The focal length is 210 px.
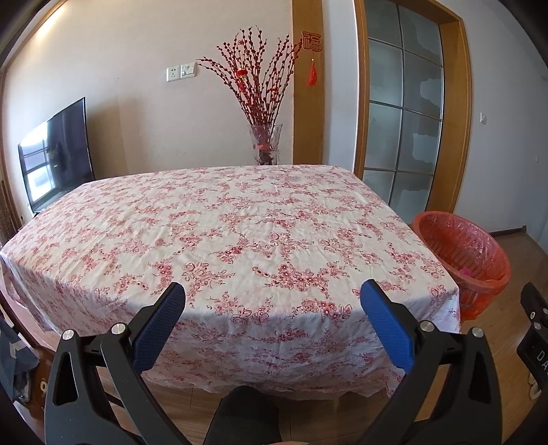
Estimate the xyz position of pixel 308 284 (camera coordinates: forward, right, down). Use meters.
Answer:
(0.245, 0.042, 0.074)

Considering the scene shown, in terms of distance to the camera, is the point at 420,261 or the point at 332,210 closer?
the point at 420,261

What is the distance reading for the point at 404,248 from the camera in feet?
0.990

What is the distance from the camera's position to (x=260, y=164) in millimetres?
814

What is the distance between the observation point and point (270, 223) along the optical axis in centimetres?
37.2

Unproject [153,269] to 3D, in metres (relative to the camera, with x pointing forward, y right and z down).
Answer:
(0.257, -0.167, 0.066)

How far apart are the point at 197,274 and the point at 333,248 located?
196 mm

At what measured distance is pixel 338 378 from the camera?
1.061 feet

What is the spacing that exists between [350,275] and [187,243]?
0.806 feet

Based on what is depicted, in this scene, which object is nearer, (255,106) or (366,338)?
(366,338)

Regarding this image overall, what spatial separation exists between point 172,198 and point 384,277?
479 mm

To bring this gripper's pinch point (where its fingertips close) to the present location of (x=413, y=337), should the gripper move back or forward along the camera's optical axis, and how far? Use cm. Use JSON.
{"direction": "back", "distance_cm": 7.1}

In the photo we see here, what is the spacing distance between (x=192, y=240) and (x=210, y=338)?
0.513ft

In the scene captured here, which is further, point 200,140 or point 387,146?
point 387,146

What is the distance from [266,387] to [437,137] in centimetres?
203.8

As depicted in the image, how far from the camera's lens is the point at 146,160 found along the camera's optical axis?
1.082 meters

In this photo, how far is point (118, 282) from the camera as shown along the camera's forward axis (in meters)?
0.228

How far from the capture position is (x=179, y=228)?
0.355 metres

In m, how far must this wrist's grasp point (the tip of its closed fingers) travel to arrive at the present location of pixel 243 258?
0.162

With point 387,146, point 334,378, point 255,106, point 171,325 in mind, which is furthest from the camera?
point 387,146

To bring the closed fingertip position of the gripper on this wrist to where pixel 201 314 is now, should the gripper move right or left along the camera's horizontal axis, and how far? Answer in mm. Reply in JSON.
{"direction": "left", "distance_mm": 78}

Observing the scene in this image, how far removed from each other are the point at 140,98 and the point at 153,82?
12.5cm

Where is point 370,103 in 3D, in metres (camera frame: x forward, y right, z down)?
(1.215, 0.688, -0.847)

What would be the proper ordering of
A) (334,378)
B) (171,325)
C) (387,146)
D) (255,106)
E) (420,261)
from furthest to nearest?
(387,146) → (255,106) → (334,378) → (420,261) → (171,325)

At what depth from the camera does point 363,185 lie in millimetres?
561

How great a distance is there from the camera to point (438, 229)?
442mm

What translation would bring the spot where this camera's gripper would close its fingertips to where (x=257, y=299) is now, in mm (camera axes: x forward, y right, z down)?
(94, -18, 50)
